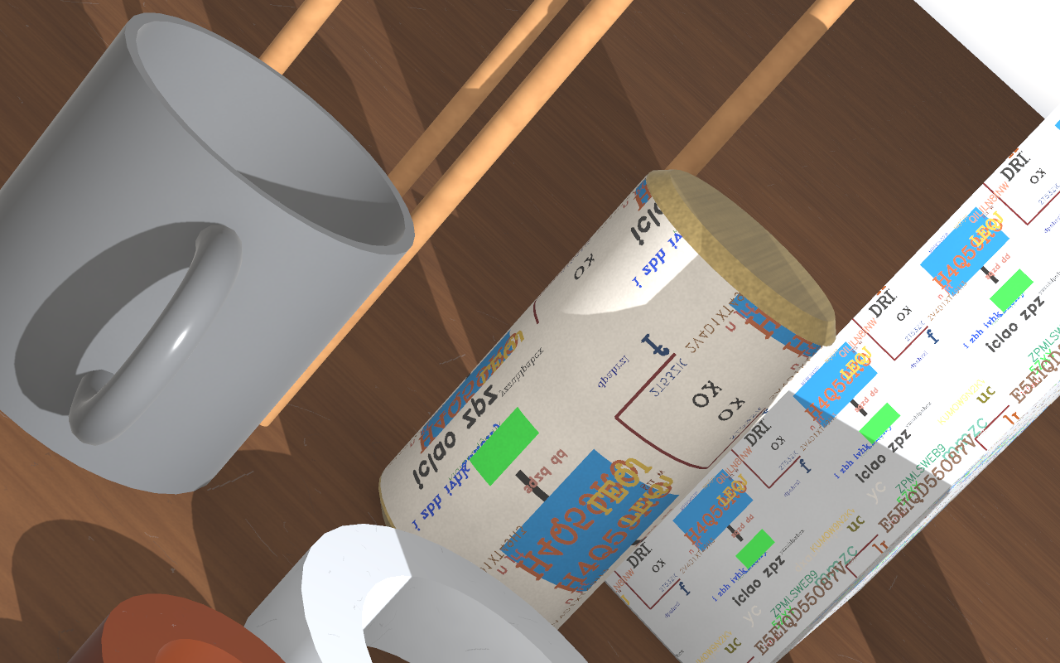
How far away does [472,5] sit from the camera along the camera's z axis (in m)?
1.123

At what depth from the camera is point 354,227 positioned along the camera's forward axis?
0.484 metres

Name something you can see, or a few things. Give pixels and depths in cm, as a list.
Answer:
- can (612,394): 48.9 cm

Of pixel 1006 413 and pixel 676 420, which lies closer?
pixel 676 420

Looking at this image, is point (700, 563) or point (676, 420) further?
point (700, 563)

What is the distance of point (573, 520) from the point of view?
501 mm

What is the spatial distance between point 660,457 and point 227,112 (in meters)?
0.141

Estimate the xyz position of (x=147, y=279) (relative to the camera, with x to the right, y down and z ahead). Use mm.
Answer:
(-84, -11, 422)

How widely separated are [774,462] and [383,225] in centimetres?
16.3

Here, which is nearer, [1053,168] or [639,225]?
[639,225]

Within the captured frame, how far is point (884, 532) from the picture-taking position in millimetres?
566

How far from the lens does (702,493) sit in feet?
1.921

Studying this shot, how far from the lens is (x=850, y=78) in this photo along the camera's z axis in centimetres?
227.9

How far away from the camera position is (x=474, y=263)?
75.4 cm

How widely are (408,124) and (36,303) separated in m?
0.423

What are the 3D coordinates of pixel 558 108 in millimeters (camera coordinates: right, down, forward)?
(16, -124, 1070)

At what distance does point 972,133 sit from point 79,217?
2.595 meters

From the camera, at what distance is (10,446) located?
16.80 inches
